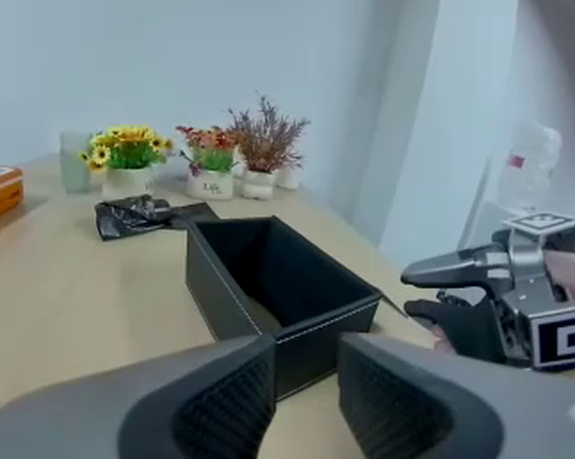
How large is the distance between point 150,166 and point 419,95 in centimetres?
94.7

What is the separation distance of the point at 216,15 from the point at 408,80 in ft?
2.59

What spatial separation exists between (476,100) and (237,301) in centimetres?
126.8

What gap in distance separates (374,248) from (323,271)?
1.099ft

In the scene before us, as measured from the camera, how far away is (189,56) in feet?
2.79

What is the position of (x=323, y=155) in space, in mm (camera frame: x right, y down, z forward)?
(154, -324, 1137)

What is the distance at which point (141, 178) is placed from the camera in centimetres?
57.1

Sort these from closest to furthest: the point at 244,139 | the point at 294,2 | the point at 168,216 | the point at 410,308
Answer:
the point at 410,308, the point at 168,216, the point at 244,139, the point at 294,2

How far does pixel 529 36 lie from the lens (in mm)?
1081

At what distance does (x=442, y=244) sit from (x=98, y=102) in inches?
63.32

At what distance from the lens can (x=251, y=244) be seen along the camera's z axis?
14.74 inches

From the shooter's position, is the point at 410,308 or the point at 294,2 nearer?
the point at 410,308

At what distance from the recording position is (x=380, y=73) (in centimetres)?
103.7

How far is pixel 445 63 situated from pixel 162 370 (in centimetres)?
122.2

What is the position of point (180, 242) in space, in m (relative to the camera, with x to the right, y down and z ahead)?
(-0.189, 0.025, 0.464)

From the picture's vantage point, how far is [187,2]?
0.76m

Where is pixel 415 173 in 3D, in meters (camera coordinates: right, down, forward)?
(0.516, -0.224, 0.995)

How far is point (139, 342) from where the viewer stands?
0.25m

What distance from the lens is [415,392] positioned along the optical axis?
69 mm

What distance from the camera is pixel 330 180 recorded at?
1194mm

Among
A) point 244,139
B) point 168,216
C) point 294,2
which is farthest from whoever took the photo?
point 294,2

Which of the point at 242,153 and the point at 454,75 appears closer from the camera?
the point at 242,153

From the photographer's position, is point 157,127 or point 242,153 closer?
point 242,153
